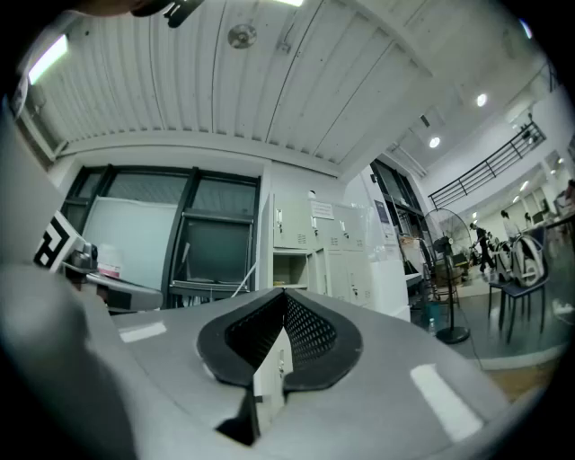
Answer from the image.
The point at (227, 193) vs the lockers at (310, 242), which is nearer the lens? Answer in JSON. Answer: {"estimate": "lockers at (310, 242)"}
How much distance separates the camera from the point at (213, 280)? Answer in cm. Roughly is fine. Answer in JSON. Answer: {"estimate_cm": 146}
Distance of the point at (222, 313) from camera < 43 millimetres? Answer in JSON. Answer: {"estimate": false}
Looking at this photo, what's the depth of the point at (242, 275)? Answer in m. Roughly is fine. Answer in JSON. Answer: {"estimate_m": 1.53}
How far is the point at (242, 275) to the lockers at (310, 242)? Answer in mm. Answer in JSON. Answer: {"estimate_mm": 1017}
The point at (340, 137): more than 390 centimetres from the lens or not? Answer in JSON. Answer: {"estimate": false}
